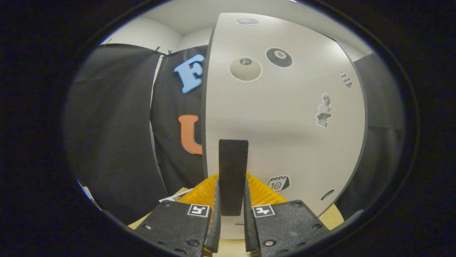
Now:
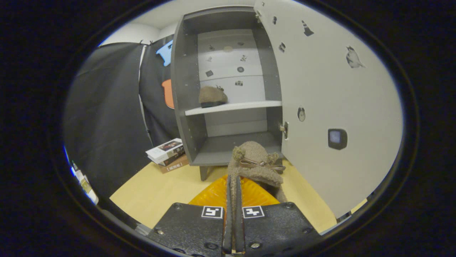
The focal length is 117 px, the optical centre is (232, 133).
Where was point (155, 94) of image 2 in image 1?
[170, 128]
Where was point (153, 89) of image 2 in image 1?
[168, 121]
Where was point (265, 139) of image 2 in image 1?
hidden
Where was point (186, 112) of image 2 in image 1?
hidden
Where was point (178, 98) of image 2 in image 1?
hidden
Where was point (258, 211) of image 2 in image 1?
on the gripper
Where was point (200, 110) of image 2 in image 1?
hidden
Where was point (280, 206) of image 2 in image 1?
on the gripper
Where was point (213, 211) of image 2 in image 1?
on the gripper
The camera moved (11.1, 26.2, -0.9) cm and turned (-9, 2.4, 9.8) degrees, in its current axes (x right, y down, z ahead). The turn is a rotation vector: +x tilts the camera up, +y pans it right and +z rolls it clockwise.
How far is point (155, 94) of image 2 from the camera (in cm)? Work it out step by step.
In image 1: (170, 128)
Lens distortion: too large to triangulate
Estimated depth: about 75.5 cm
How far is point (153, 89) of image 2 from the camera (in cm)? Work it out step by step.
In image 1: (168, 121)
Lens distortion: too large to triangulate
Estimated depth: about 74.2 cm
